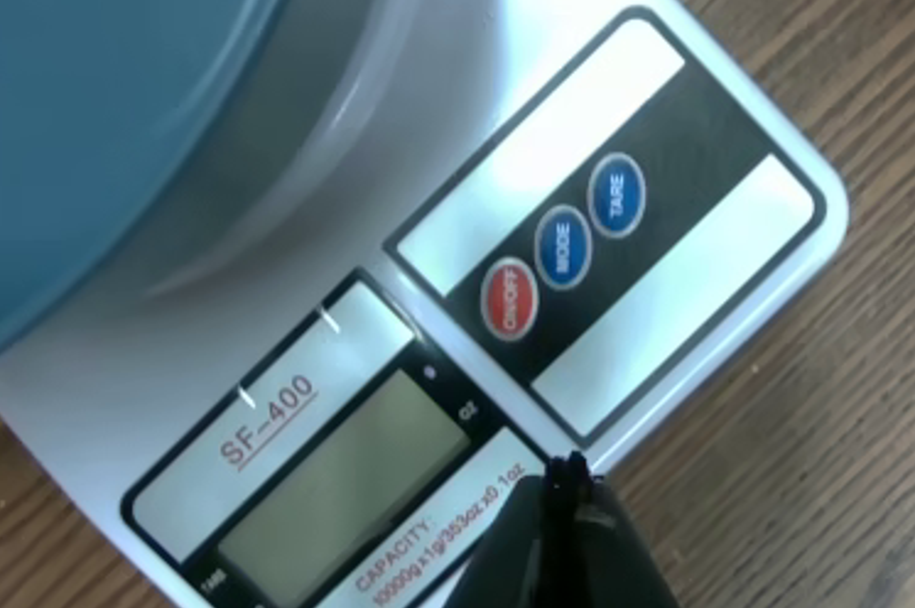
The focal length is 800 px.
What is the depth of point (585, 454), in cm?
15.6
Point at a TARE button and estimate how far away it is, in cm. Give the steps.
Position in the image: (562, 239)
Edges: (562, 204), (562, 288)
Apparent size = 288 - 204 = 84 px
Actual size ≈ 1.6 cm
Distance = focal length × actual size / apparent size = 800 × 1.6 / 84 = 15.2 cm
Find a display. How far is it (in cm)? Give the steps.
Position in the image: (339, 496)
Edges: (255, 585), (435, 405)
Apparent size = √((435 - 255)² + (585 - 405)²) = 255 px
Actual size ≈ 5.1 cm
Distance = focal length × actual size / apparent size = 800 × 5.1 / 255 = 16.0 cm
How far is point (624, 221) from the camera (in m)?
0.15
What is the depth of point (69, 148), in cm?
13.7
